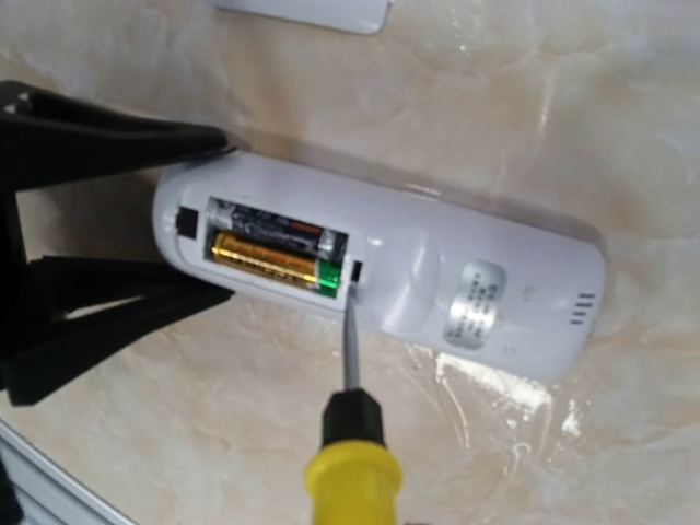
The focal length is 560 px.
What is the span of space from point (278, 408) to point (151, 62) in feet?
0.445

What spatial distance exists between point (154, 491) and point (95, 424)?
43mm

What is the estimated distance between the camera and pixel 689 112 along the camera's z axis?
0.456 ft

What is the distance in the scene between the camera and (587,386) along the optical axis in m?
0.172

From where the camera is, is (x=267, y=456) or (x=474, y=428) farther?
(x=267, y=456)

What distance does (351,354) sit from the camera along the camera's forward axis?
0.448 ft

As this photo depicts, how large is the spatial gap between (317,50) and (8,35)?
13.6cm

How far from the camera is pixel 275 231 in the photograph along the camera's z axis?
16.5 centimetres

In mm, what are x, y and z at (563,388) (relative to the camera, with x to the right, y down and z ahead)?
(72, 41, 174)

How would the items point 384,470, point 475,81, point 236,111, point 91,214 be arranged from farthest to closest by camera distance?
point 91,214 > point 236,111 > point 475,81 > point 384,470

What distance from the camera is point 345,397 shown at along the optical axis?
117mm

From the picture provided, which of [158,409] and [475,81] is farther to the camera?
[158,409]

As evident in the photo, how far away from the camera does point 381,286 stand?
6.26 inches

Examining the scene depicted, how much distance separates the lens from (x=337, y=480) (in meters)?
0.098

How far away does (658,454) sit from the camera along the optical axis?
0.171 meters

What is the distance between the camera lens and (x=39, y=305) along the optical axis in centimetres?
16.5

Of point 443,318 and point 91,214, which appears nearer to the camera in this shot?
point 443,318

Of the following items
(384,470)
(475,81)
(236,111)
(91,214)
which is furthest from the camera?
(91,214)

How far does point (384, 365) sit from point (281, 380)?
0.135ft

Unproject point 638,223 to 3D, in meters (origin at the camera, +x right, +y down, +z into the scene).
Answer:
(0.086, -0.012, 0.153)

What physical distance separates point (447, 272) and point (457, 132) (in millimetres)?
42

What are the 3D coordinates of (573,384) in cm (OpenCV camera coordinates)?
(7.5, 4.0, 17.3)

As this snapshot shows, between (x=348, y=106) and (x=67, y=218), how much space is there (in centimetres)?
12.8
